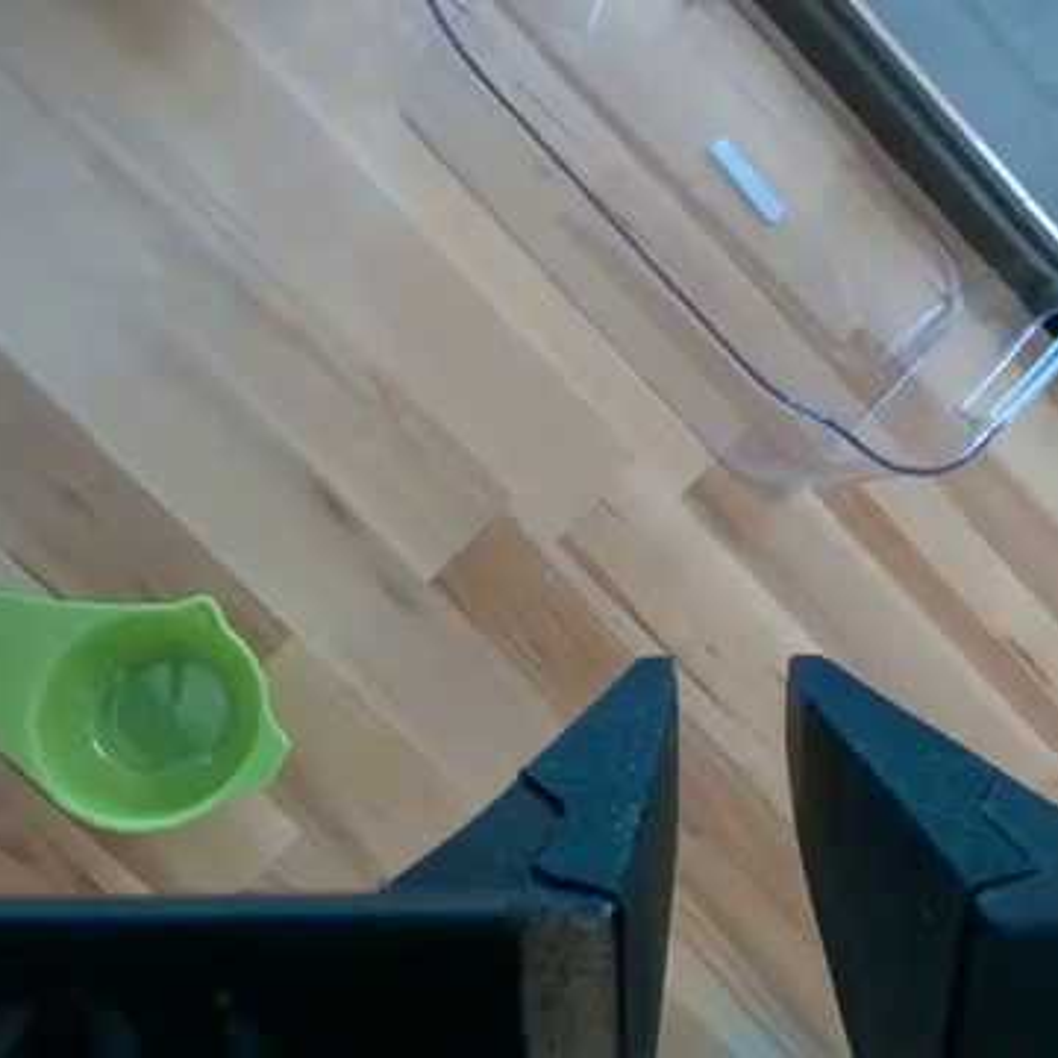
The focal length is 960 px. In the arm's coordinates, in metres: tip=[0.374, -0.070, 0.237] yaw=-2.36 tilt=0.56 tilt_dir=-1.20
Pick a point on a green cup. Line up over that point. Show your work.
Green cup: at (110, 692)
Going straight down, the gripper lands at: (517, 680)
Offset right in the picture ≈ -0.132 m
Offset up in the picture ≈ -0.004 m
Picture right, in the arm's axes = (cos(yaw), sin(yaw)) = (cos(-2.36), sin(-2.36)) = (-0.710, -0.704)
Picture up, in the arm's axes = (-sin(yaw), cos(yaw)) = (0.704, -0.710)
Move = offset right * picture right + offset up * picture up = -0.132 * (-0.710, -0.704) + (-0.004) * (0.704, -0.710) = (0.091, 0.096) m
Goal = tip + move = (0.374, -0.070) + (0.091, 0.096) = (0.465, 0.026) m
Distance to move = sqrt(0.091^2 + 0.096^2) = 0.132 m
Already lined up (within 0.02 m)? 0.132 >= 0.02, so no
